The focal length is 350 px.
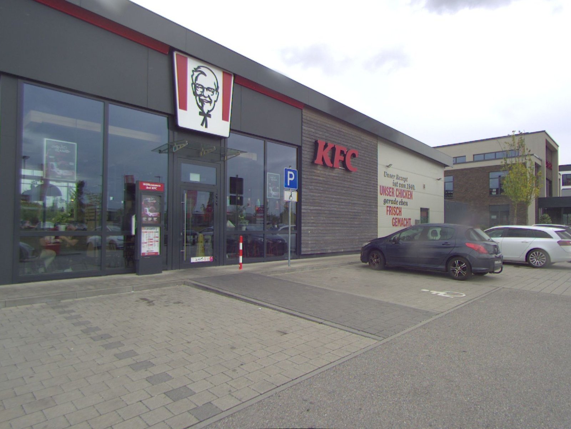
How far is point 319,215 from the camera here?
45.9 feet

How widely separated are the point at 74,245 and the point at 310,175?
28967mm

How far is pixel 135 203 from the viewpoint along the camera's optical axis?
879 centimetres

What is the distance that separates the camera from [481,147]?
3455cm

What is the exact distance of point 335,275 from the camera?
30.2 feet

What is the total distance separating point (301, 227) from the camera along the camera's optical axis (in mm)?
13316

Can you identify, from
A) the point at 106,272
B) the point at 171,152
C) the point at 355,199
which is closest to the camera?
the point at 106,272

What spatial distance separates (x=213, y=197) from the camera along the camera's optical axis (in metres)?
10.7

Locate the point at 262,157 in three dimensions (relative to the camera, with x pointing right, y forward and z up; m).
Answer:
(-0.79, 12.11, 1.86)

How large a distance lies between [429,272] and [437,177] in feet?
47.5

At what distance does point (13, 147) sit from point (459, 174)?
33.7 metres

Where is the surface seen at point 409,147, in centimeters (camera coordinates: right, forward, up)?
(710, 1986, 367)

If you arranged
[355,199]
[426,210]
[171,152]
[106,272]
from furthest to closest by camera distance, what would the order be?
1. [426,210]
2. [355,199]
3. [171,152]
4. [106,272]

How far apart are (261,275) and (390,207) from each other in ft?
38.5

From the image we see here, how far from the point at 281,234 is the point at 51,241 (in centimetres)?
1319

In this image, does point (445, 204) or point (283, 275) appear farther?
point (445, 204)

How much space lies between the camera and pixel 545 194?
100 ft

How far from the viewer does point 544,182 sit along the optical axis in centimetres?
3669

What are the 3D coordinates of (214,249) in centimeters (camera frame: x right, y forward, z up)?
(-216, 1080, -102)

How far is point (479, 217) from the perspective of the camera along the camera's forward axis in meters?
31.4

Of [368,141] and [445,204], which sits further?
[445,204]

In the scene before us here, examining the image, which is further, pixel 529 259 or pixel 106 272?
pixel 529 259

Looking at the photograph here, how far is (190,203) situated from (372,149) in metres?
29.5
